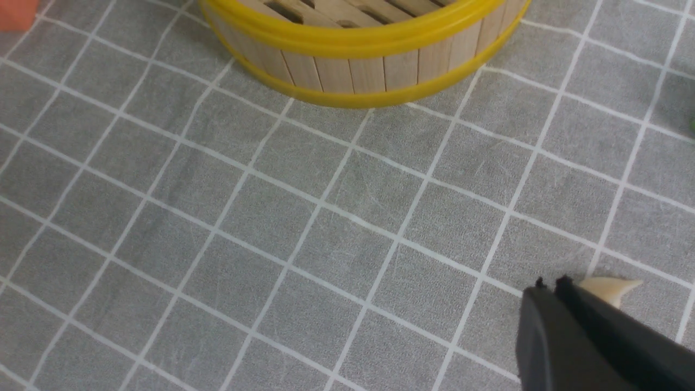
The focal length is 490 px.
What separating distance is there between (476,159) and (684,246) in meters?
0.116

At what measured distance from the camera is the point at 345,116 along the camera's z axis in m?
0.304

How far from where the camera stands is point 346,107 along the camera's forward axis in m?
0.303

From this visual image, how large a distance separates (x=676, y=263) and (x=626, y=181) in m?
0.049

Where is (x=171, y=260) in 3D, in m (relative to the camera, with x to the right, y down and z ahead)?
(-0.103, 0.034, 0.289)

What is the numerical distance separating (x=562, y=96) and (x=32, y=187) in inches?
13.11

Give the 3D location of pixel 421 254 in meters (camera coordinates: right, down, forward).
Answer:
(0.041, 0.029, 0.273)

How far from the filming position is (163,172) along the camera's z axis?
307 millimetres

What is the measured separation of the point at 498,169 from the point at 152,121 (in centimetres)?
21.8

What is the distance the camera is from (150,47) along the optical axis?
1.106ft

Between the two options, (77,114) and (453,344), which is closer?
(453,344)

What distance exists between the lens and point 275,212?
0.291m

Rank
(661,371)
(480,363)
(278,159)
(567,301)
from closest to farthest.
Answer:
(661,371) → (567,301) → (480,363) → (278,159)

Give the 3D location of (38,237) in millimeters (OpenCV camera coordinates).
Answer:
(-190, 21, 304)

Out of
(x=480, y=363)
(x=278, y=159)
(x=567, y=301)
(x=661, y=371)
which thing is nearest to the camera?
(x=661, y=371)

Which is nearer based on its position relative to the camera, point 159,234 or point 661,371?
point 661,371

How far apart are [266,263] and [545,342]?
0.680ft

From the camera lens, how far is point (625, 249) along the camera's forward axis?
0.262m

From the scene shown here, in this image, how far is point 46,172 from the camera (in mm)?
317

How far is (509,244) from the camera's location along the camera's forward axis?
27.0cm

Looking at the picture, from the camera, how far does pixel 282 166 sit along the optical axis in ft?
0.981

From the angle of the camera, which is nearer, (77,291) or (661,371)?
(661,371)

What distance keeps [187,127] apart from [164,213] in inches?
2.26
